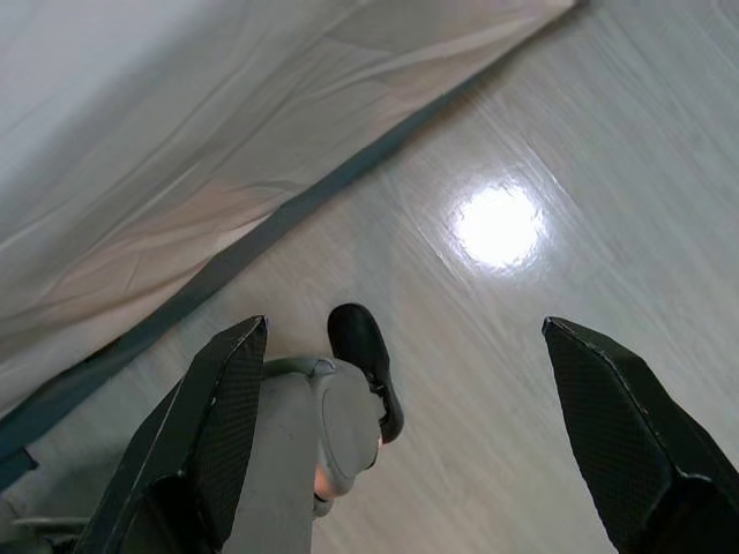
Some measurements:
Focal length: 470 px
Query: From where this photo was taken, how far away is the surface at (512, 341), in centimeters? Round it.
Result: 61 centimeters
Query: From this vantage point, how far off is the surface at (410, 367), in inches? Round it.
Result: 25 inches
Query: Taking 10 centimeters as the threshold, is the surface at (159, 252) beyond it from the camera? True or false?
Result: true
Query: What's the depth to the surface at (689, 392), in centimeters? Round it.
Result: 59 centimeters
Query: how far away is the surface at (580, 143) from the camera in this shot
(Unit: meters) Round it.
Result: 0.60 meters
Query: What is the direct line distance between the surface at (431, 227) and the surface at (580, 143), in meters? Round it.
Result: 0.22 meters
